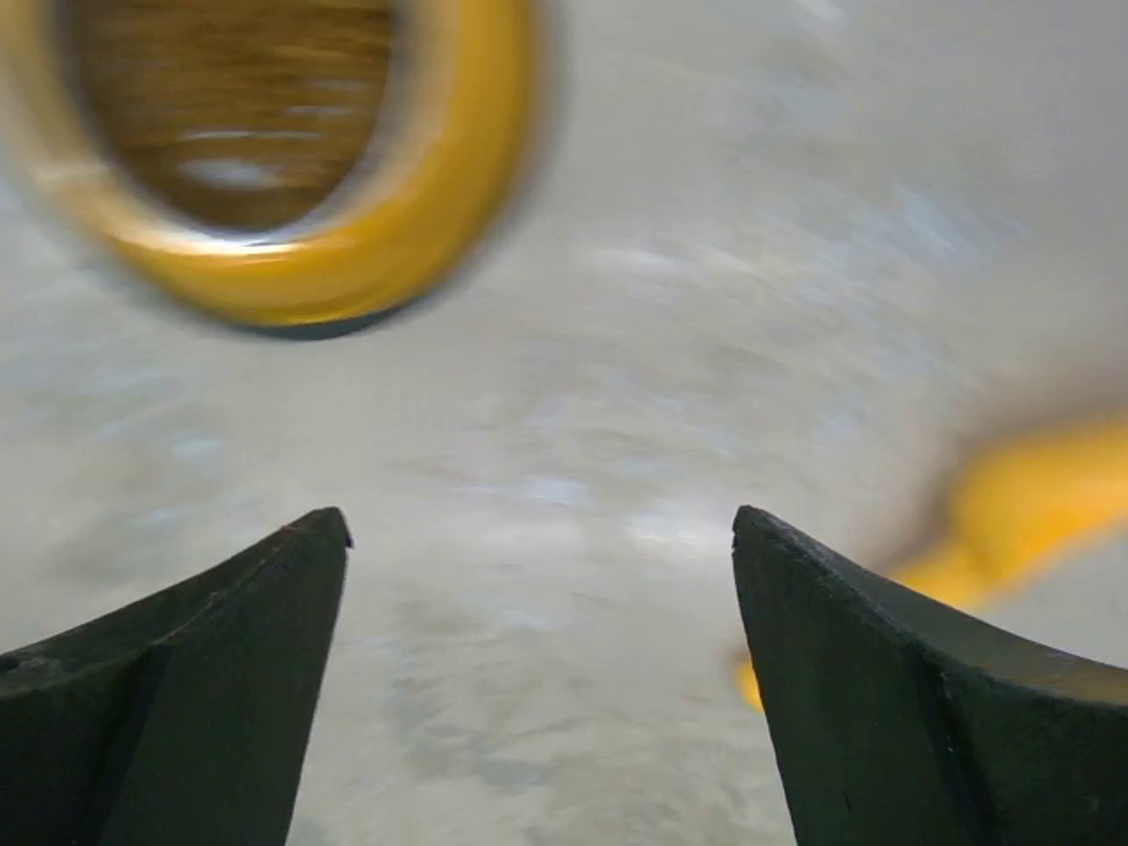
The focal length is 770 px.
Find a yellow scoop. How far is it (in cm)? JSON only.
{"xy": [1058, 489], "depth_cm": 29.8}
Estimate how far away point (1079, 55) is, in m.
0.297
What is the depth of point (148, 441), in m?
0.334
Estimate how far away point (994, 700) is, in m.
0.063
